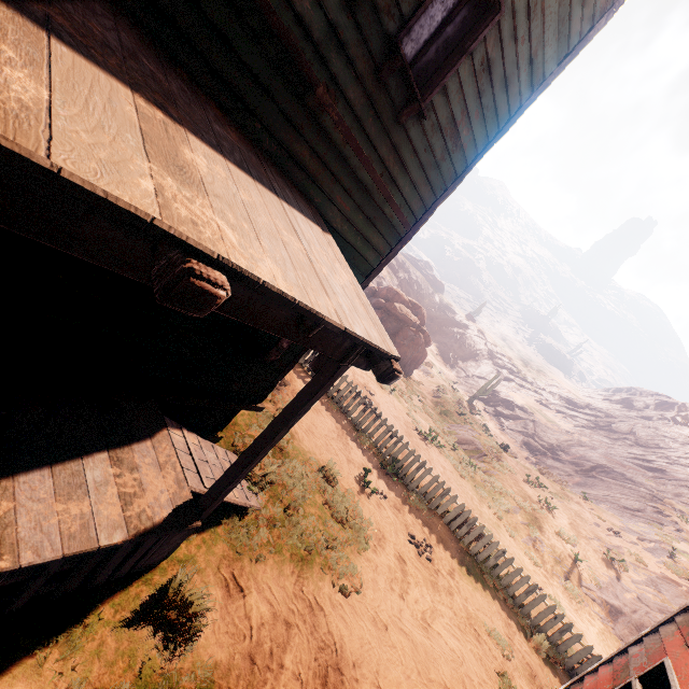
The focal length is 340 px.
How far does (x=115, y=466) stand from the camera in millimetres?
3445

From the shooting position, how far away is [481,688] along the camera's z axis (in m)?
5.78

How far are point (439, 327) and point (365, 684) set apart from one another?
56.8 m

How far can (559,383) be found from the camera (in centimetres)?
5794

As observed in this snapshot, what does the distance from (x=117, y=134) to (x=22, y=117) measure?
0.38 metres

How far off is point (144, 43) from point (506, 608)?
12.0 meters

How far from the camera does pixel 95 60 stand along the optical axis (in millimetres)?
1438

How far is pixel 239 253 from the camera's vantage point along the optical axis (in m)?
1.49

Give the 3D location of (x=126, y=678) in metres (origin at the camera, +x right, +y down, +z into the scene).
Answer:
(-1.92, 2.94, 3.03)

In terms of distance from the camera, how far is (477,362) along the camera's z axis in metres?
54.1

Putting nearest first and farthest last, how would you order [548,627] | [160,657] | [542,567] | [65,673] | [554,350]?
[65,673] < [160,657] < [548,627] < [542,567] < [554,350]

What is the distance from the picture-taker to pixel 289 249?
214cm

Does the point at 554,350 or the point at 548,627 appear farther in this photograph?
the point at 554,350

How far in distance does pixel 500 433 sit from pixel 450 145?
39004mm

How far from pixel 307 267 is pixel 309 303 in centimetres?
47

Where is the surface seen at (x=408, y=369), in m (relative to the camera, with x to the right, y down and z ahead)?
(5.56, 2.20, 29.91)

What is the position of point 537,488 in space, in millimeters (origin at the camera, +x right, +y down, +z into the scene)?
(10930, 8129, 19484)

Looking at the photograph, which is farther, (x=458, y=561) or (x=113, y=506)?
(x=458, y=561)

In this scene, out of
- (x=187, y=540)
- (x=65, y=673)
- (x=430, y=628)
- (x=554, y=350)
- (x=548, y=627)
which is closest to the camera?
(x=65, y=673)

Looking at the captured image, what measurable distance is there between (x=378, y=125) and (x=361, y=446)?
29.1 feet

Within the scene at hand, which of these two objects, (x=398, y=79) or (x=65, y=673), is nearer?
(x=65, y=673)

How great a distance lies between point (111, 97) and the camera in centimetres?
136

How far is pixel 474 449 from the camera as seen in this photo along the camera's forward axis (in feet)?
64.4
